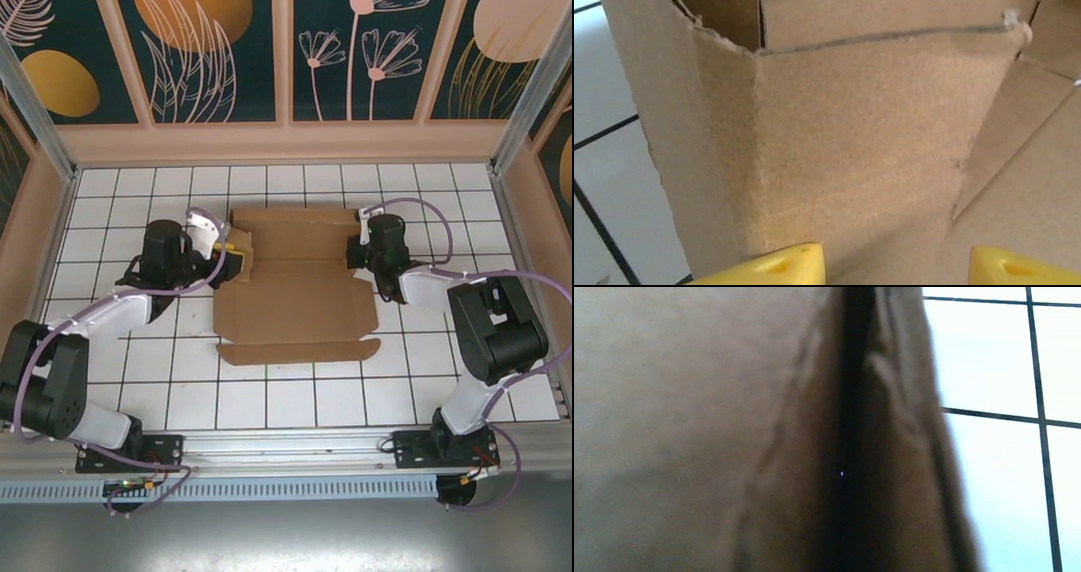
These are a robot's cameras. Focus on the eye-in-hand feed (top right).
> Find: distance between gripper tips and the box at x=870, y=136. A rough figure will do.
Looks like 3 cm.
